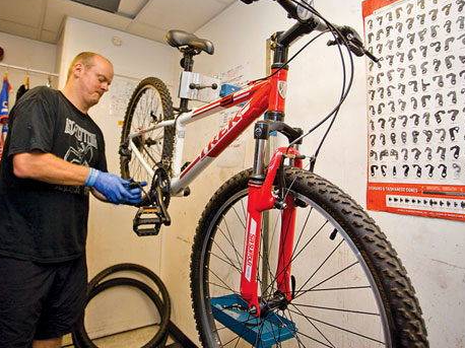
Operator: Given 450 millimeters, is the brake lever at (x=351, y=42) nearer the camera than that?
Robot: no
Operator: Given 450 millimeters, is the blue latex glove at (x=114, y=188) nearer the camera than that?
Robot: no
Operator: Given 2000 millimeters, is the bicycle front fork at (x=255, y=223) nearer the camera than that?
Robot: yes
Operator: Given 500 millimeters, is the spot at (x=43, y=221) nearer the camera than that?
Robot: no
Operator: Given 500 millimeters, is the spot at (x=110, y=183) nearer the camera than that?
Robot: no
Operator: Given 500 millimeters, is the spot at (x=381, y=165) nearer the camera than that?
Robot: no
